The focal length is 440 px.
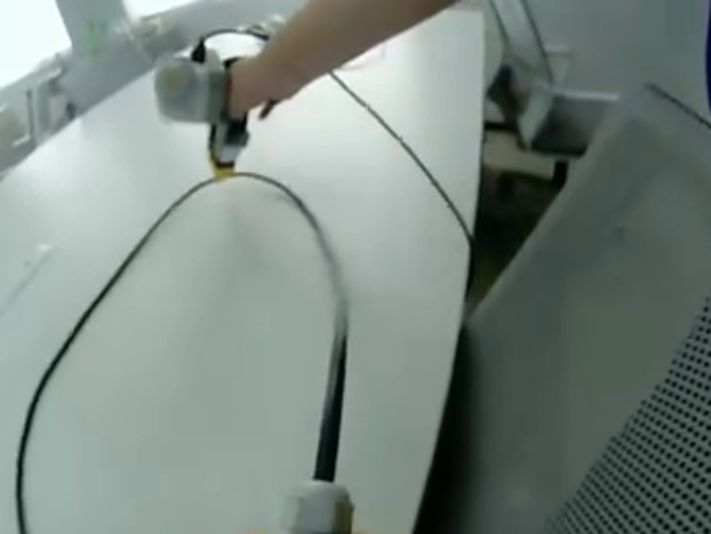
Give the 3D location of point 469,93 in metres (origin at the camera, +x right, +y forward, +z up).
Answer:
(0.216, 0.753, 0.329)

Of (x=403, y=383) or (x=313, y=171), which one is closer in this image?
(x=403, y=383)

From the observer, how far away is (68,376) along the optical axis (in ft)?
1.155

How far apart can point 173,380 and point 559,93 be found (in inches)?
46.85

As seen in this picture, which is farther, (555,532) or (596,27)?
(596,27)

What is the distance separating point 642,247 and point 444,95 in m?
0.647

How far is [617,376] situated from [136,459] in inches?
12.95

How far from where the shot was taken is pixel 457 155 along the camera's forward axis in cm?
57.0

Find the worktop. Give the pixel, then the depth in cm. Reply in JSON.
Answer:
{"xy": [159, 420], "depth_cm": 30.9}

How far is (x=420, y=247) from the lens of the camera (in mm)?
431

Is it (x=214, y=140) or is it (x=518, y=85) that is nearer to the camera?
(x=214, y=140)

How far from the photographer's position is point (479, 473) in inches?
9.68

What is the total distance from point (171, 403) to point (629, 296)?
331 mm

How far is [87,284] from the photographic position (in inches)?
18.01

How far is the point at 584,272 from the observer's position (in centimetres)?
21.8

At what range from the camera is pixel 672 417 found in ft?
0.434

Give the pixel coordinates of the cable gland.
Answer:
(313,530)

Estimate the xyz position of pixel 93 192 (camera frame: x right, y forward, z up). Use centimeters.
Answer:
(-45.0, 65.9, 14.9)

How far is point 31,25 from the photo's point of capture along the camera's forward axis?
221.4 cm
